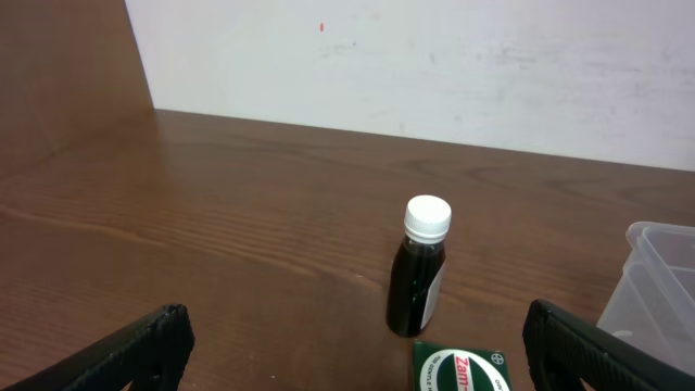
Operator: I need to line up with the container seen at (667, 277). How far sideways, in centimetres? Roughly is fine. Write numbers in words.
Robot: Right seventeen centimetres
Operator: I need to line up with the dark bottle. How far sideways, in centimetres? Roughly is fine. Write numbers in words.
Robot: Right five centimetres
Operator: I need to line up with the green Zam-Buk box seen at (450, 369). How far sideways, in centimetres? Roughly is fine. Write numbers in words.
Robot: Right seven centimetres
Operator: How far ahead of the fingertips, in the direction they point, is the container seen at (667, 277), in centimetres? Roughly is fine. Write numbers in words.
Robot: Eight centimetres
Operator: How far forward is the green Zam-Buk box, measured from the fingertips along where the gripper points, in centimetres? Roughly is fine. Write numbers in words.
Robot: Eight centimetres
